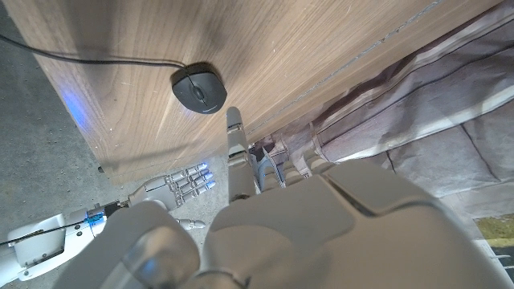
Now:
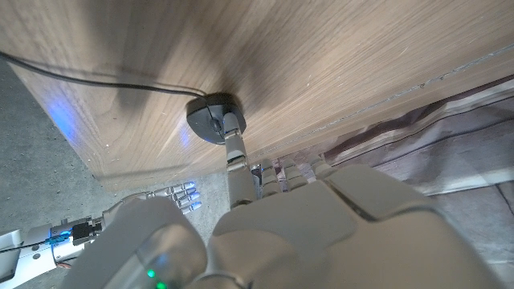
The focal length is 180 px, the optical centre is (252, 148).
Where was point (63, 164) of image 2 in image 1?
[68, 165]
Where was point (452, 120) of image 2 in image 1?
[422, 71]
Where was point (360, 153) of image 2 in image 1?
[344, 116]
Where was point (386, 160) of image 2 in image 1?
[367, 117]
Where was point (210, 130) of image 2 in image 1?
[195, 99]
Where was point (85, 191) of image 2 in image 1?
[93, 187]
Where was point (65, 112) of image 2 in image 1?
[76, 97]
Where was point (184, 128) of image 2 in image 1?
[175, 105]
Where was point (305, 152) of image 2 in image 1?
[295, 123]
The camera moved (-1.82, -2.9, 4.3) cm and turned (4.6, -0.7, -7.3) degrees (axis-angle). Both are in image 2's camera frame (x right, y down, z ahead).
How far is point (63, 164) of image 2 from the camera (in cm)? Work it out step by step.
In image 1: (68, 165)
Lens distortion: small
With the camera's turn undone = (68, 165) rotated by (-4.6, 0.7, 7.3) degrees = (70, 156)
Parallax in y = 156 − 164 = -8 px, too small to triangulate
Depth ≈ 67.8 cm
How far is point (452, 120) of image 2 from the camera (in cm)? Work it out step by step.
In image 1: (422, 71)
Lens distortion: small, but non-square pixels can throw off triangulation
Depth ≈ 46.2 cm
